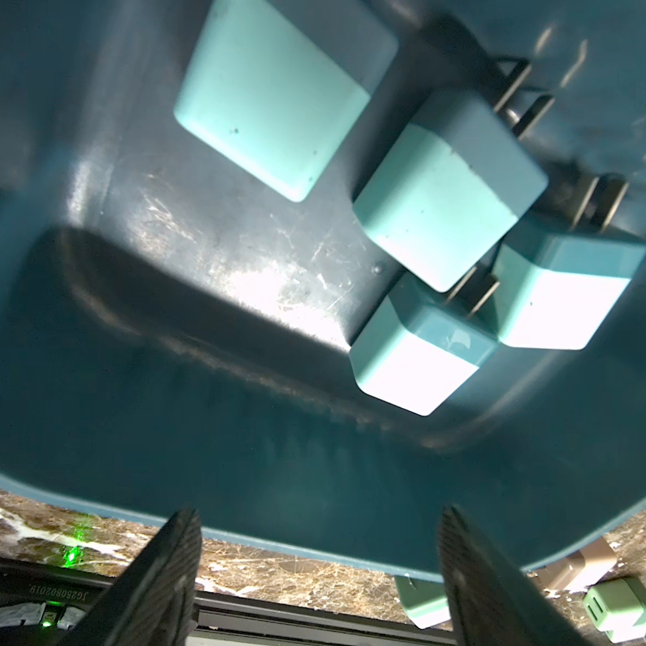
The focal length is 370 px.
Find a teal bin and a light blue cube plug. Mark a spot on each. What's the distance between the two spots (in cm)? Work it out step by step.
Teal bin: at (96, 315), depth: about 13.3 cm
Light blue cube plug: at (455, 184), depth: about 10.5 cm
Offset in the image plane: about 12.5 cm
Depth offset = 13.3 - 10.5 = 2.8 cm
Total distance = sqrt(offset in the image plane^2 + depth offset^2) = sqrt(12.5^2 + 2.8^2) = 12.8 cm
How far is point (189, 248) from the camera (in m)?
0.133
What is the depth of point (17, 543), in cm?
20.9
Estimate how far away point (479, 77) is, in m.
0.115
